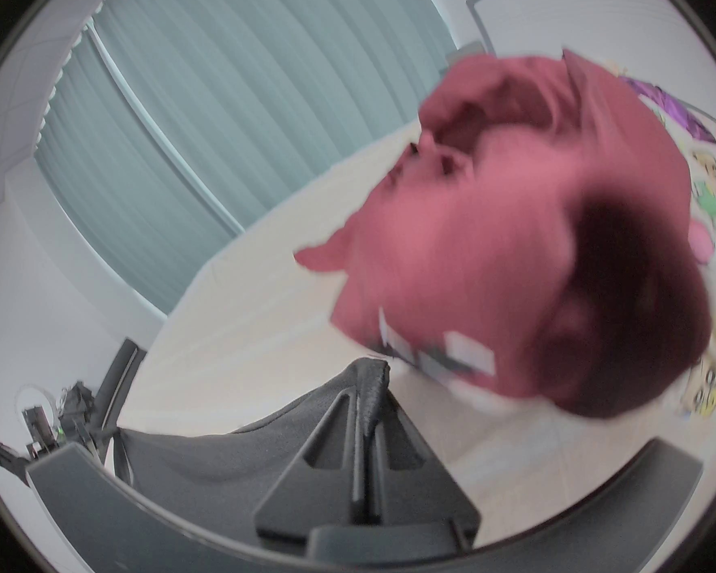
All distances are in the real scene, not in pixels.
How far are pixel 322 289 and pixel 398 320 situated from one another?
0.166 meters

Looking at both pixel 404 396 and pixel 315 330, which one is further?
pixel 315 330

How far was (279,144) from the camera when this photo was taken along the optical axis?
3.500 feet

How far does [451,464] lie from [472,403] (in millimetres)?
34

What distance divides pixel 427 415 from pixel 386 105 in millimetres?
1441

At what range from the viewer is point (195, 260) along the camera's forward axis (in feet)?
4.969

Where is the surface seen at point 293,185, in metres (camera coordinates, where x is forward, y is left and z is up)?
(1.233, 0.416, 0.641)

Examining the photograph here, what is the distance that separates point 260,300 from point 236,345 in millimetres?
84

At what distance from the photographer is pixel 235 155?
1063 mm

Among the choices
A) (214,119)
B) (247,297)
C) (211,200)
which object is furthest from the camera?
(211,200)

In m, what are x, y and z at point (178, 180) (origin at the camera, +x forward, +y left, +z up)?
(1.099, 1.269, 0.736)

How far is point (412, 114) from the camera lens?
103.1cm

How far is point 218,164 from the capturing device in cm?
108.4

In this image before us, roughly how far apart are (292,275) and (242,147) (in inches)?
49.71

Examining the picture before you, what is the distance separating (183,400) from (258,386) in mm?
217

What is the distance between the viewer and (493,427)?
83 millimetres

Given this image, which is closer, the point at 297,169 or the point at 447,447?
the point at 447,447

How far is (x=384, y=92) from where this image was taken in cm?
93.7

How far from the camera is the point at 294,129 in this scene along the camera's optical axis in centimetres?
102.2

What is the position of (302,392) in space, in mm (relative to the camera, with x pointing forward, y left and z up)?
(162, 46, -88)

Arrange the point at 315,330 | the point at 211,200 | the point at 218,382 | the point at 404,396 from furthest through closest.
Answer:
the point at 211,200 → the point at 218,382 → the point at 315,330 → the point at 404,396

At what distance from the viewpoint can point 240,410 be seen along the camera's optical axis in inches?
7.26

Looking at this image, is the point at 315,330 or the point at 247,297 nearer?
the point at 315,330
